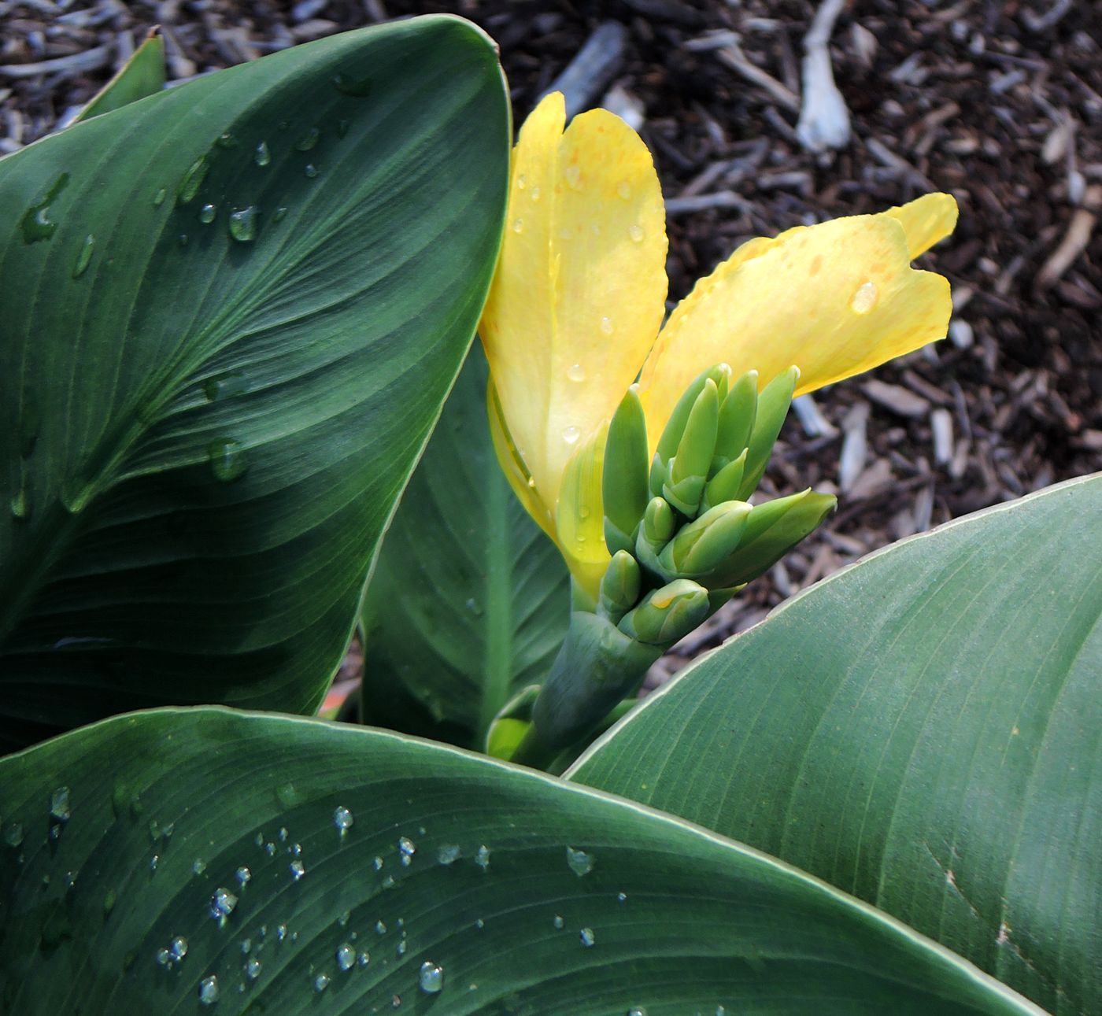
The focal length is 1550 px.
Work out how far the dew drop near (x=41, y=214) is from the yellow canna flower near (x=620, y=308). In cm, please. 10.3 centimetres
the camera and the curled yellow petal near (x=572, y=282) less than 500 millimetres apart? yes
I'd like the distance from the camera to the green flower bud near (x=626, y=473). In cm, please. 25.6 centimetres
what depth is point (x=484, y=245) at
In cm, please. 27.7 centimetres
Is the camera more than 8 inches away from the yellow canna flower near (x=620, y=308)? yes
